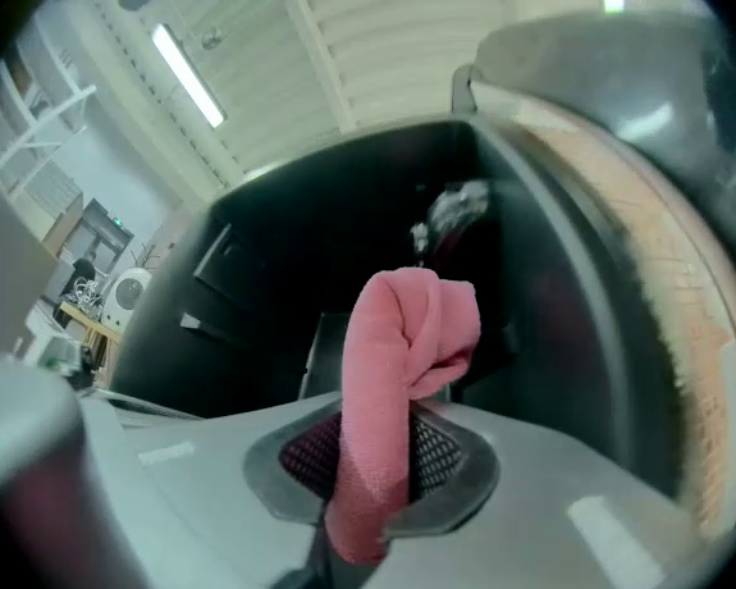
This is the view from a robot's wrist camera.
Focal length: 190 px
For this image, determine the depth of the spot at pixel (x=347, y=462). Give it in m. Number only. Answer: 0.062
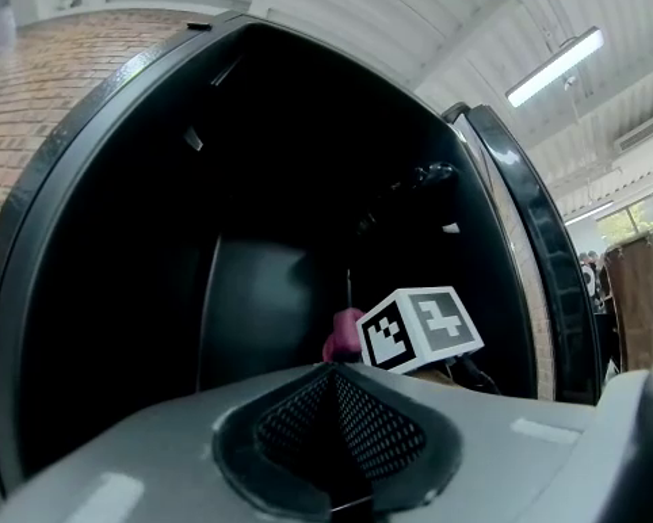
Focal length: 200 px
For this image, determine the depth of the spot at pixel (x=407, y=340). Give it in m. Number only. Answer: 0.146
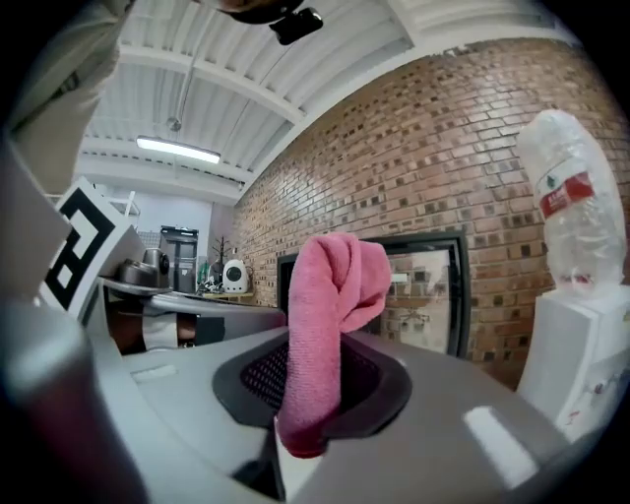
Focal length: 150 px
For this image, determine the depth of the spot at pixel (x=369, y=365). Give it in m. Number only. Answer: 0.064
